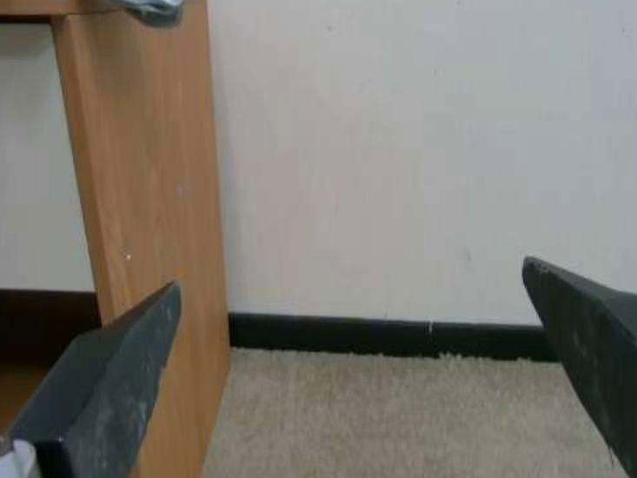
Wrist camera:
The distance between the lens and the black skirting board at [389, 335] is seventy-nine centimetres.
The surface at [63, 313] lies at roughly sixty-nine centimetres from the camera.
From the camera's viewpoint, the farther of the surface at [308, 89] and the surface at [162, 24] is the surface at [308, 89].
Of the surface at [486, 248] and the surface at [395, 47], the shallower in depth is the surface at [395, 47].
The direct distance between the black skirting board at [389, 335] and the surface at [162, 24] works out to sixty centimetres.
